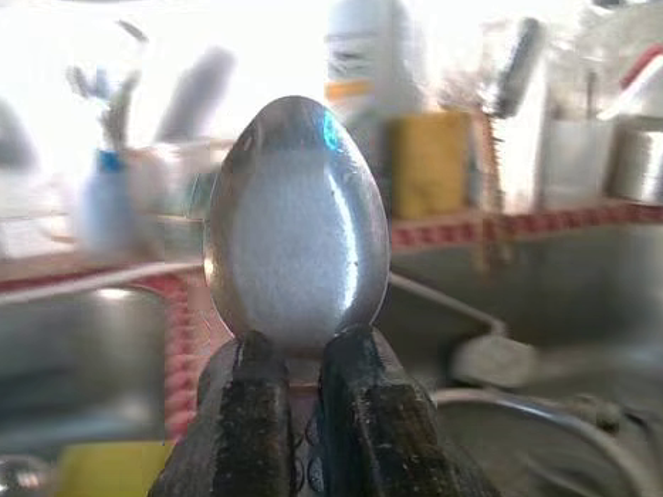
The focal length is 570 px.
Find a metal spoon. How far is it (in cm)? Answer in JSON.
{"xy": [297, 226], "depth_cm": 10.7}
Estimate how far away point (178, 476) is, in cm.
6.5
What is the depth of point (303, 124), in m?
0.11
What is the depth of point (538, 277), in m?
0.52
